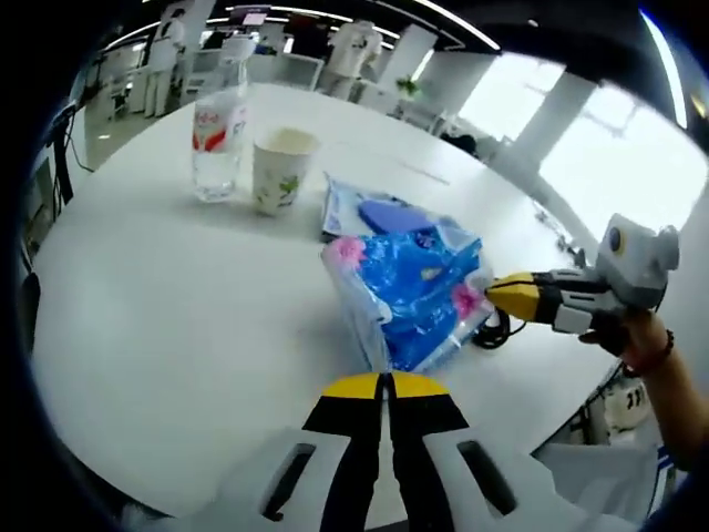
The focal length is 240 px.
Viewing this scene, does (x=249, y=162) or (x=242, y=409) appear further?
(x=249, y=162)

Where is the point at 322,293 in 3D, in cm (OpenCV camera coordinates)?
(-4.9, 1.8, 20.3)

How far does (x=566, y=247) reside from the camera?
0.886 meters

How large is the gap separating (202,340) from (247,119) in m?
0.486

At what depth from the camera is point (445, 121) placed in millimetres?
2551

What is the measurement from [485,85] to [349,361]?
14.773 feet

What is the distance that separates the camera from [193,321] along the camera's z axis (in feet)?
0.439

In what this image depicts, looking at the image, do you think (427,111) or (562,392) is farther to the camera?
(427,111)

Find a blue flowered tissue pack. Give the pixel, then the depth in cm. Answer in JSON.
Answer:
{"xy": [412, 290], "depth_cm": 14.9}

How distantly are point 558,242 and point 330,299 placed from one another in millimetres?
1127

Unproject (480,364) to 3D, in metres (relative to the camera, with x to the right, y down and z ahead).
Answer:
(0.110, 0.099, 0.225)

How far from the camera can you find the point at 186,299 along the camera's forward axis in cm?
14.0

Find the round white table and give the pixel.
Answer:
(155, 299)

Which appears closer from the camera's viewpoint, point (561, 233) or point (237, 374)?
point (237, 374)

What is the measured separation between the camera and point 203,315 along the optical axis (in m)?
0.141

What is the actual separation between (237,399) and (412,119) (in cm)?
347.6

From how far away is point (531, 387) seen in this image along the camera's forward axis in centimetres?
23.3

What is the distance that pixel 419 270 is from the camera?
16.0 centimetres

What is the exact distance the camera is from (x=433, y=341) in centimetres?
15.0

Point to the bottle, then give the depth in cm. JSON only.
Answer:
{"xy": [218, 131], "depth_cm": 14.8}
